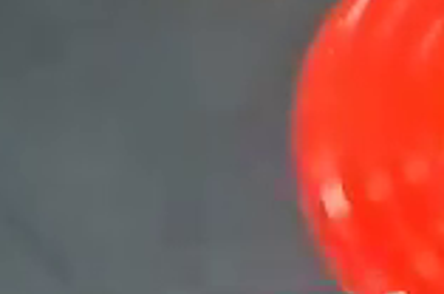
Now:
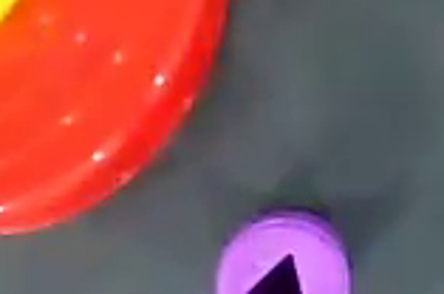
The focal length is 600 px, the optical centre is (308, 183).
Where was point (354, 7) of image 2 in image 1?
out of view
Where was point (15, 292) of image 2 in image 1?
out of view
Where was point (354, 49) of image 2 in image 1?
out of view
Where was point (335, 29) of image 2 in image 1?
out of view
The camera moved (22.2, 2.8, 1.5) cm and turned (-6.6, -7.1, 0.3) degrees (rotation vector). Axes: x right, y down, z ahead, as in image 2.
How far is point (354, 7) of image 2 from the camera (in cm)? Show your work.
Match in image 1: out of view, so can't triangulate
Depth ≈ 19.4 cm
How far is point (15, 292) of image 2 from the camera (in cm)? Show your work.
Match in image 1: out of view, so can't triangulate
Depth ≈ 19.0 cm
